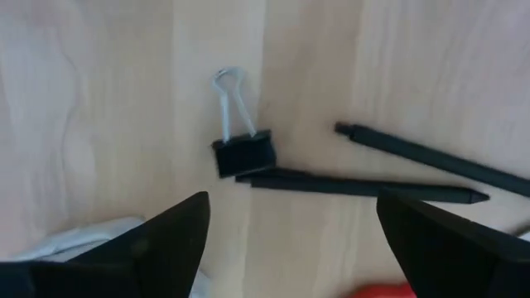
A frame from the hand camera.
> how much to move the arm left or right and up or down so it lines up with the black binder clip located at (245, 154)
Left: 0.9 inches, up: 0.2 inches.
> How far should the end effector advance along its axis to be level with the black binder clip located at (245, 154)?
About 1.5 inches.
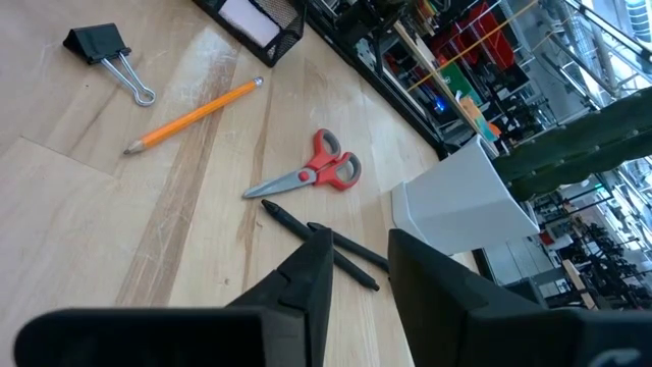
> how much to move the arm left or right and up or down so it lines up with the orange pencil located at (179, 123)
Left: 4.6 inches, up: 0.5 inches.
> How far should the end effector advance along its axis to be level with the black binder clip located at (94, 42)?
About 5.1 inches.
